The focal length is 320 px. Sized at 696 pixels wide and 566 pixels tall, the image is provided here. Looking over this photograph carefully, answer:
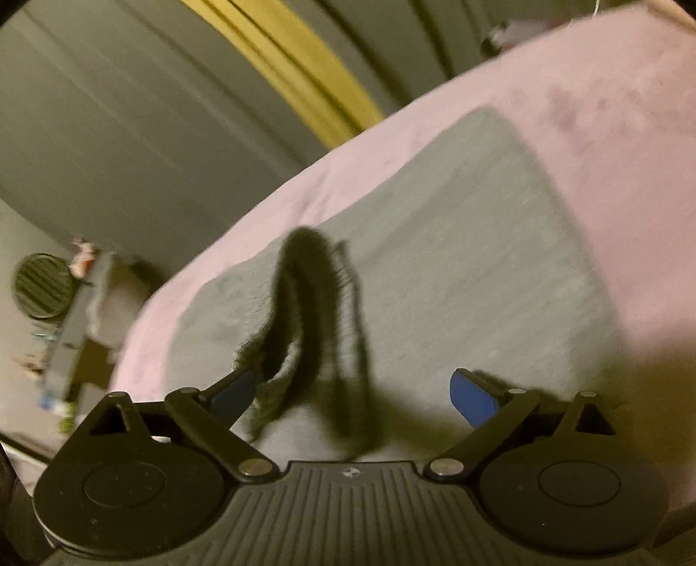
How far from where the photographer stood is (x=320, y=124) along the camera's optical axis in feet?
3.570

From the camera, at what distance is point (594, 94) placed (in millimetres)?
194

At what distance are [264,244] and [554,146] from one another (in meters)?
0.359

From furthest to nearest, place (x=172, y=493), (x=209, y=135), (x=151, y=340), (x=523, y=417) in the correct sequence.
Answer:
(x=209, y=135) → (x=151, y=340) → (x=523, y=417) → (x=172, y=493)

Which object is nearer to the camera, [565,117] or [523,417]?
[523,417]

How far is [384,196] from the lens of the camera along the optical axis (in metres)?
0.290

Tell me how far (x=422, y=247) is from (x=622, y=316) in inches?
5.62

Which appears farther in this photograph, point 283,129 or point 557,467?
point 283,129

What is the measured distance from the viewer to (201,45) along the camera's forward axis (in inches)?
31.14

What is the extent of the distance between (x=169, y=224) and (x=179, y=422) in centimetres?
157.5

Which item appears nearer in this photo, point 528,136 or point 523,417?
point 523,417

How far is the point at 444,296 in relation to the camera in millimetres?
192

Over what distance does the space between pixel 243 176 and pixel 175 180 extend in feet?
1.033

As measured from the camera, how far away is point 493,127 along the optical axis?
0.820 ft

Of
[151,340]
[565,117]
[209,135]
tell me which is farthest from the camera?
[209,135]

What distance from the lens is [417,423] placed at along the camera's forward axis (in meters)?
0.143

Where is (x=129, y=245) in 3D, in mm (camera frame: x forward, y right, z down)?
(1398, -1206, -293)

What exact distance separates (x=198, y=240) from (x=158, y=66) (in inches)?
33.56

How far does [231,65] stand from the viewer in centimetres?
87.0

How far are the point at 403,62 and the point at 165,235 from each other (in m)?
1.319

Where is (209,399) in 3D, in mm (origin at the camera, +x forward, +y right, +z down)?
(94, -48, 32)

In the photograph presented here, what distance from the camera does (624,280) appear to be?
12.9cm

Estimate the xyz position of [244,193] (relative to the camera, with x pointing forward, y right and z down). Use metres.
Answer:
(1.261, -0.475, -0.452)
